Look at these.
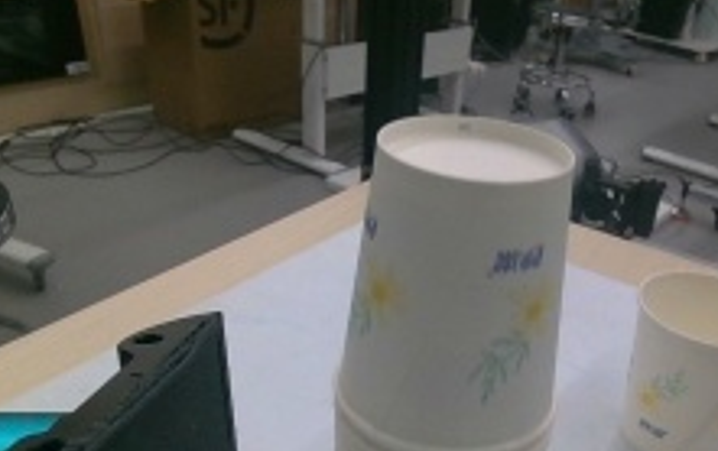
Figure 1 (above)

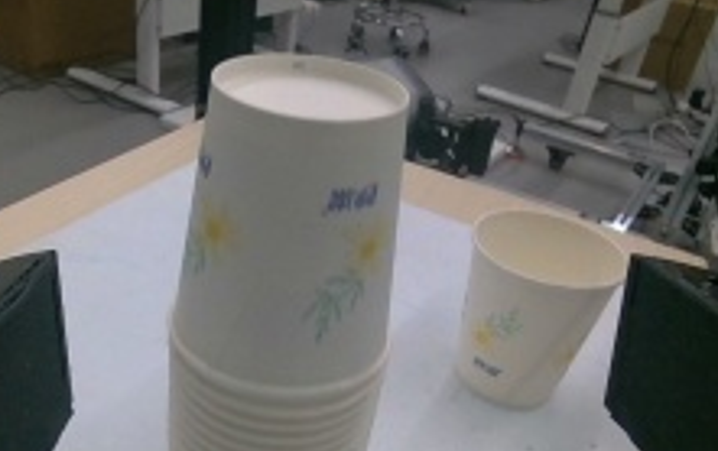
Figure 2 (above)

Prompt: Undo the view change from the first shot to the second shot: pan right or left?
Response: left

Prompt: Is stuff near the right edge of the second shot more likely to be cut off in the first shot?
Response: yes

